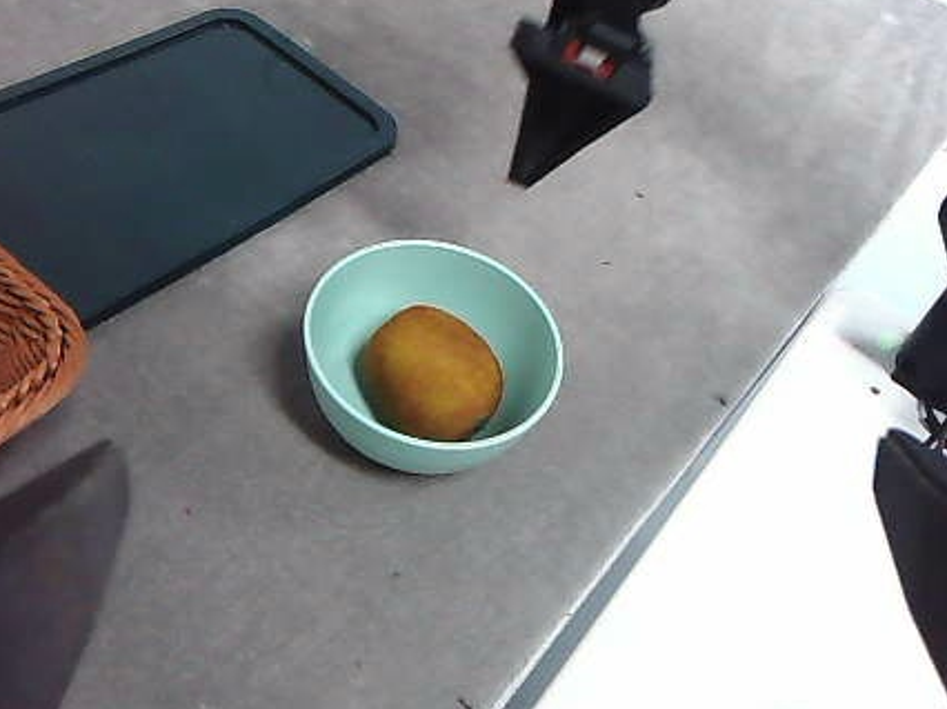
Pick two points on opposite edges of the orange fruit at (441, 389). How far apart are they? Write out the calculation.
Physical span ≈ 6.8 cm
Edges: (379, 327), (480, 427)
Span in the image = √((480 - 379)² + (427 - 327)²) = 142 px
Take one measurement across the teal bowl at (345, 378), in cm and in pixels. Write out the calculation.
Physical span ≈ 11.9 cm
Edges: (406, 241), (463, 472)
Span in the image = √((463 - 406)² + (472 - 241)²) = 238 px
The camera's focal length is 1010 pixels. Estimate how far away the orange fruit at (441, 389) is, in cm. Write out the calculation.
Depth = focal length · physical span / span in the image = 1010 · 6.8 / 142 = 48.4 cm
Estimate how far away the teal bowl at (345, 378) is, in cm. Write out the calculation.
Depth = focal length · physical span / span in the image = 1010 · 11.9 / 238 = 50.5 cm
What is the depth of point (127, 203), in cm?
53.8
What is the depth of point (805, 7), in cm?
91.6
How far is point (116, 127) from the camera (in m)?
0.578
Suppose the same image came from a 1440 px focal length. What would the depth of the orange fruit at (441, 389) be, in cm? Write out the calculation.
Depth = focal length · physical span / span in the image = 1440 · 6.8 / 142 = 69.0 cm
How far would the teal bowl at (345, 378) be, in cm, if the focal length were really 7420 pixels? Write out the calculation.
Depth = focal length · physical span / span in the image = 7420 · 11.9 / 238 = 371.0 cm
